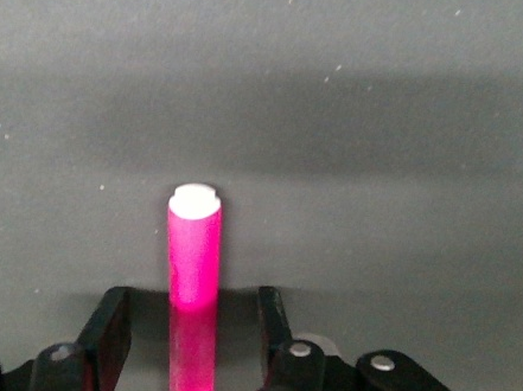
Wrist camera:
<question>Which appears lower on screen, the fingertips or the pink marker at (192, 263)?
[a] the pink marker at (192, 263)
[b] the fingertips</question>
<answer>[b] the fingertips</answer>
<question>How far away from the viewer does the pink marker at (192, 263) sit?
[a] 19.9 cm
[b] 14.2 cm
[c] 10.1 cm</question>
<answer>[b] 14.2 cm</answer>
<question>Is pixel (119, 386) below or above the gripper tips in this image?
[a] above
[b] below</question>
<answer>[b] below</answer>
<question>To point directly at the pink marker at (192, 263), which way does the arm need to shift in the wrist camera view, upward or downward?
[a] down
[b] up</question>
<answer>[b] up</answer>
